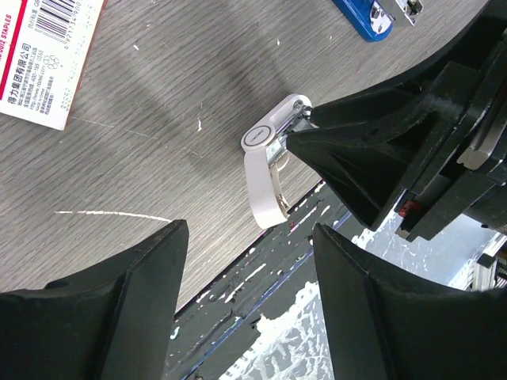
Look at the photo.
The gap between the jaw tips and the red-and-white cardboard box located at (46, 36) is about 0.121 m.
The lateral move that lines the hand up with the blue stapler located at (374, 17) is 0.094 m right.
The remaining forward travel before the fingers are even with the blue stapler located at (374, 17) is 0.172 m.
